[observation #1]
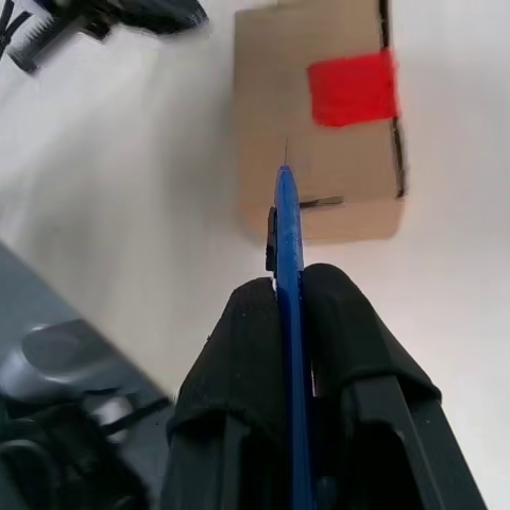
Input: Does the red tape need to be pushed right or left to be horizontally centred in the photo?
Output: left
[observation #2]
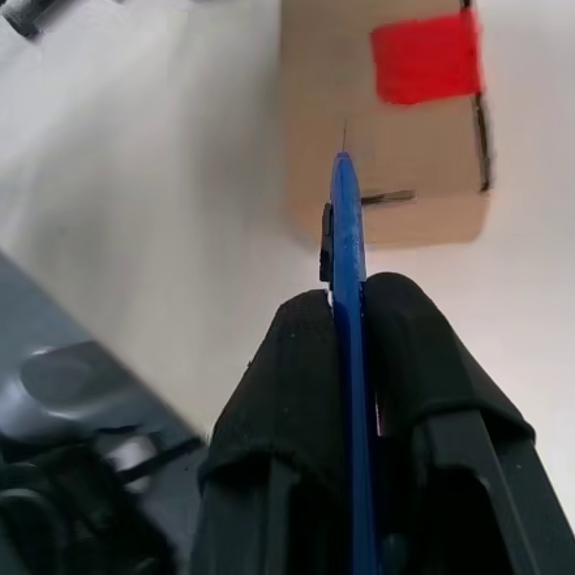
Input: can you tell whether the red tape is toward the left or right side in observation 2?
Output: right
